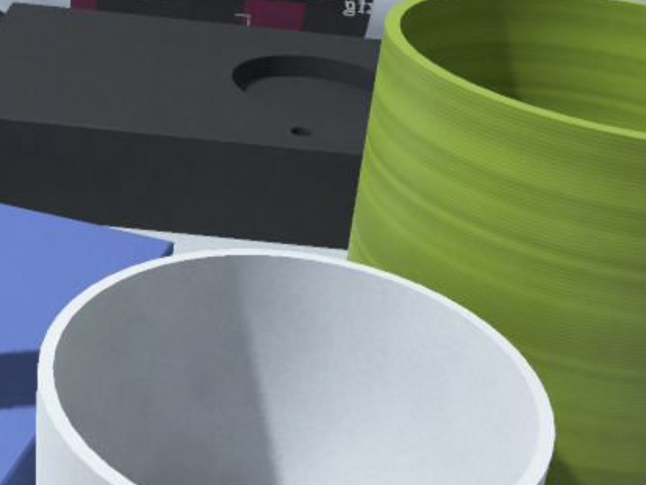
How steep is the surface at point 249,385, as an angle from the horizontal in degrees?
87 degrees.
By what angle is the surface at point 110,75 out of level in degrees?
0 degrees.
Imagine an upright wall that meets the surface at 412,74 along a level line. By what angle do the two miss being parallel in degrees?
0 degrees.
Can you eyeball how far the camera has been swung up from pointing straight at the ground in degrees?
63 degrees.
